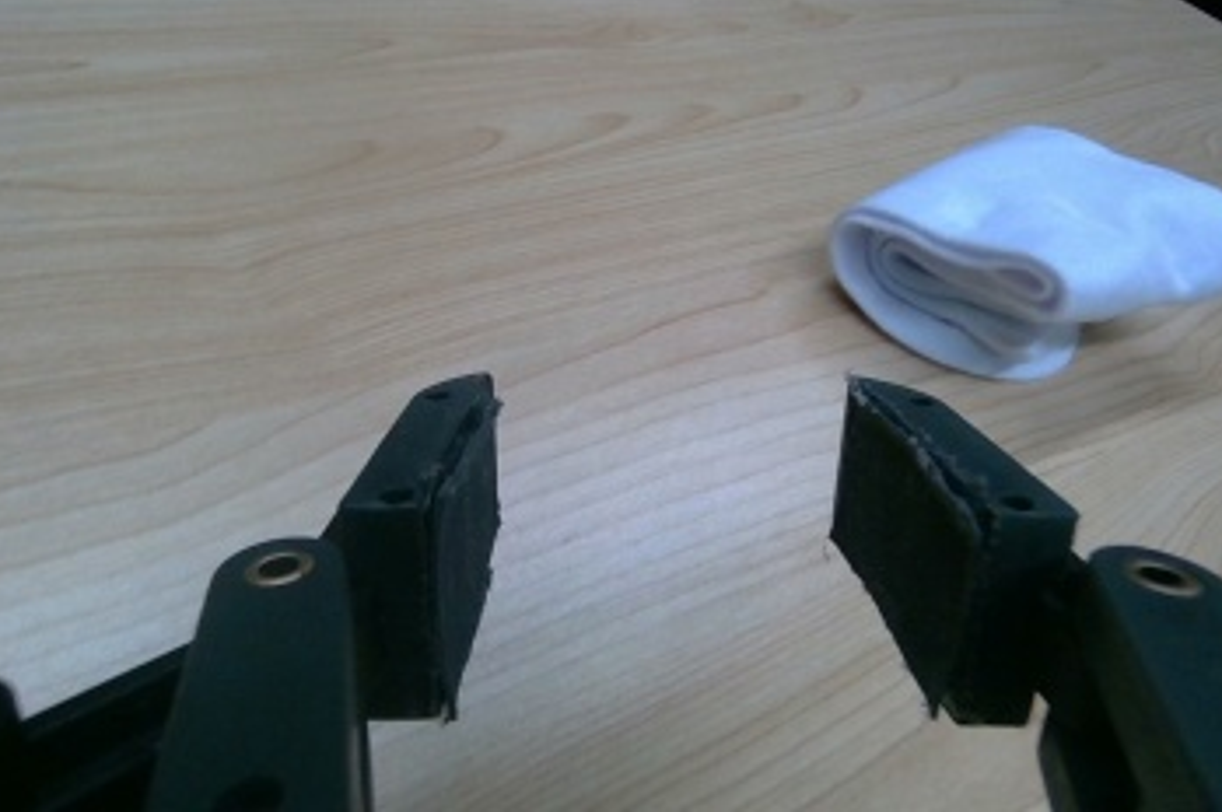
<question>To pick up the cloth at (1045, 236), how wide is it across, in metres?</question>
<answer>It measures about 0.096 m.</answer>
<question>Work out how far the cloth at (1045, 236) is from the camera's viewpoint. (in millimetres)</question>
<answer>Around 195 mm.</answer>
